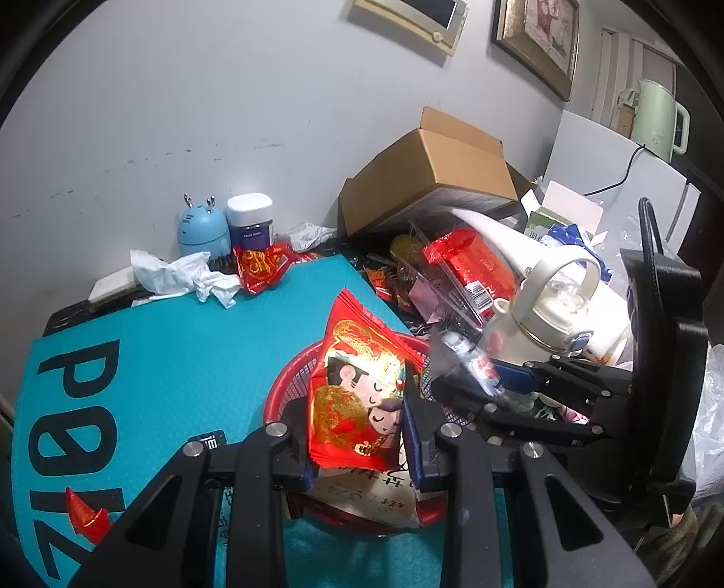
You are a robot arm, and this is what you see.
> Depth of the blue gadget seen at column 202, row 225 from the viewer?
Along the camera's viewing axis, the blue gadget seen at column 202, row 225 is 33.4 cm out.
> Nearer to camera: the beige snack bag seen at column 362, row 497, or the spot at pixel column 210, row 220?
Looking at the beige snack bag seen at column 362, row 497 and the spot at pixel column 210, row 220, the camera sits closer to the beige snack bag seen at column 362, row 497.
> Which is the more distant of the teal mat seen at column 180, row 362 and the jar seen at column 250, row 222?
Of the teal mat seen at column 180, row 362 and the jar seen at column 250, row 222, the one with the larger depth is the jar.
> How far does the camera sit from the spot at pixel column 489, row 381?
From the look of it, the spot at pixel column 489, row 381 is 15.4 cm from the camera.
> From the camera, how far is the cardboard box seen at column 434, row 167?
From where the picture was taken, the cardboard box seen at column 434, row 167 is about 30.9 cm away.
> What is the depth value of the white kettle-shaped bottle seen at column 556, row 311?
Measured from the camera, the white kettle-shaped bottle seen at column 556, row 311 is 19.3 cm away.
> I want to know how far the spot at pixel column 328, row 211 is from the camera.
Looking through the camera, the spot at pixel column 328, row 211 is about 50.6 cm away.
